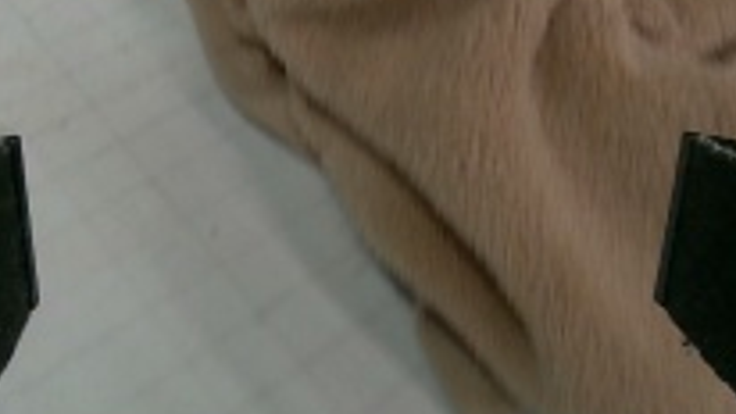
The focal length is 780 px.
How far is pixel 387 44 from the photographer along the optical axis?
0.667ft

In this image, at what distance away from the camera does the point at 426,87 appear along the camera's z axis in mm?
191

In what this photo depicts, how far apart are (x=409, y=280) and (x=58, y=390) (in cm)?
9.5

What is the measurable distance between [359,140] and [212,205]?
5.3cm

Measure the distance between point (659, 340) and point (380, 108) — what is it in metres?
0.083

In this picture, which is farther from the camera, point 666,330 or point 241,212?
point 241,212

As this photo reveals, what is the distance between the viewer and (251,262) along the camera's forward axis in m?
0.225

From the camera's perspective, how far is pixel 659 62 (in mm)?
197

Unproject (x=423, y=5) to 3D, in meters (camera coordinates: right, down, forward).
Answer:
(0.014, -0.052, 0.201)

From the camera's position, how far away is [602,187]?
19.9 centimetres

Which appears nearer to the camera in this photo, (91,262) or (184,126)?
(91,262)

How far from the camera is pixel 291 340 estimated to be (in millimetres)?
212

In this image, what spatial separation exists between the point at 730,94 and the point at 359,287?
10.4cm

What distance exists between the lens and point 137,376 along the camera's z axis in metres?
0.201

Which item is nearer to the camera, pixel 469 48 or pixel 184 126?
pixel 469 48

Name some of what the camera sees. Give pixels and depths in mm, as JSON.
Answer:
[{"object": "towel", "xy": [509, 41], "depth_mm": 187}]

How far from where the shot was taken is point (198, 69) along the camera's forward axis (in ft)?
0.881

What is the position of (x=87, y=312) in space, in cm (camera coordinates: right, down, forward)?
(-7.8, 2.9, 21.1)
